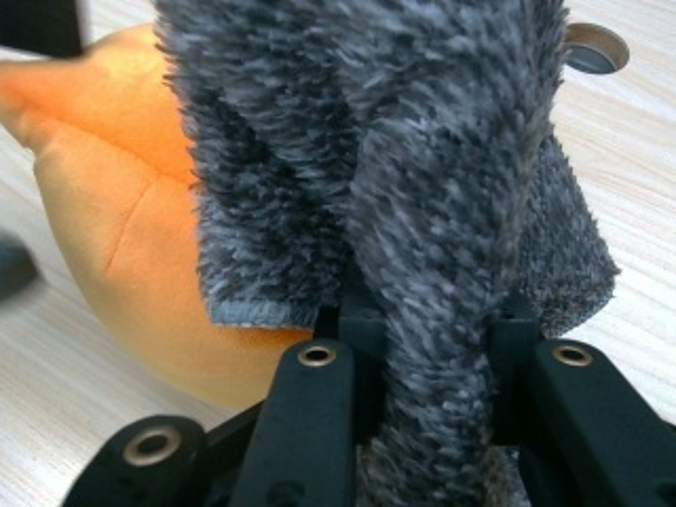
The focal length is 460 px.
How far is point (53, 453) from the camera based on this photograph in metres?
0.192

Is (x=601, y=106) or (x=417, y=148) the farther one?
(x=601, y=106)

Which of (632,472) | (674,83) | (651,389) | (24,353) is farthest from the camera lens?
(674,83)

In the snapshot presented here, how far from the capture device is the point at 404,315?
74mm

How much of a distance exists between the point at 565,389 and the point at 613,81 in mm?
280

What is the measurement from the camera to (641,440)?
0.168 feet

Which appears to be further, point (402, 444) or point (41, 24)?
point (41, 24)

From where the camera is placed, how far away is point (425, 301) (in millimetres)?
72

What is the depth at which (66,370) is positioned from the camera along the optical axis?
208 millimetres

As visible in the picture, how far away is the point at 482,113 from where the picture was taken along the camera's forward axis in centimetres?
6.0

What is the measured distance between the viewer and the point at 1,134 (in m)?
0.273

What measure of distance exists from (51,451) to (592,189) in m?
0.277

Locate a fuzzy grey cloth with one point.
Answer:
[396,159]

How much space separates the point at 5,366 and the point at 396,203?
0.216 m

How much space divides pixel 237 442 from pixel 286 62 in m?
0.054

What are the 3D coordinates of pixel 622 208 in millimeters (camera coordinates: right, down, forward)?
(149, -24, 228)

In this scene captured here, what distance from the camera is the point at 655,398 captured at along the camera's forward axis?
184 millimetres

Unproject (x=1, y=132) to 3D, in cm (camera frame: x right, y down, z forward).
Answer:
(-18.8, -6.8, 27.4)
